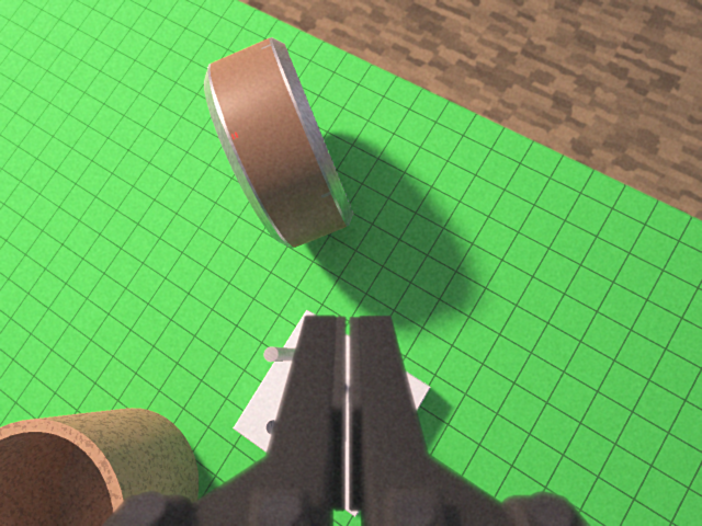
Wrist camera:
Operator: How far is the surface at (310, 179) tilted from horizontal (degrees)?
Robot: 50
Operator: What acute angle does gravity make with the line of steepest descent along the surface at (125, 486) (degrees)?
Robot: 1
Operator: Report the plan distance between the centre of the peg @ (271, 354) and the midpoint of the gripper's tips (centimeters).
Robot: 3.3
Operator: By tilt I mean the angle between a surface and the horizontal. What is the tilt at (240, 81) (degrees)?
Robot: 10
